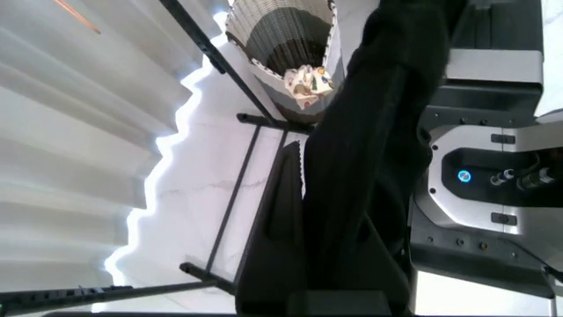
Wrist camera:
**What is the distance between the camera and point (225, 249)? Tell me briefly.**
Relative to the camera, point (225, 249) sits at a depth of 1.16 m.

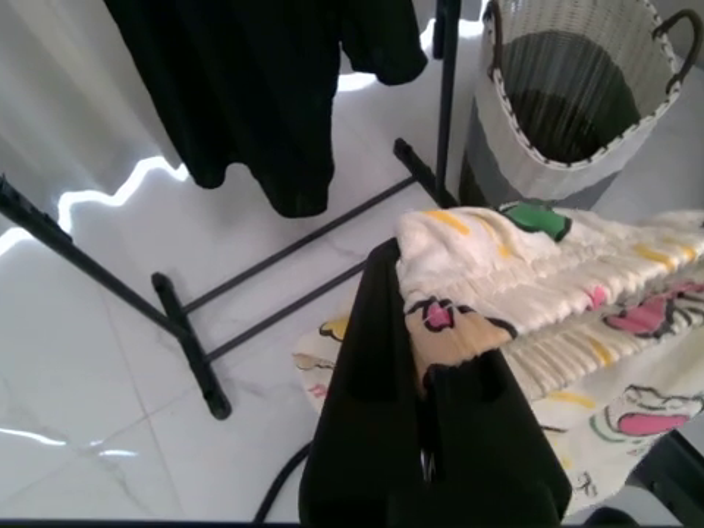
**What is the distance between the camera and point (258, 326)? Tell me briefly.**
Relative to the camera, point (258, 326) sits at a depth of 1.09 m.

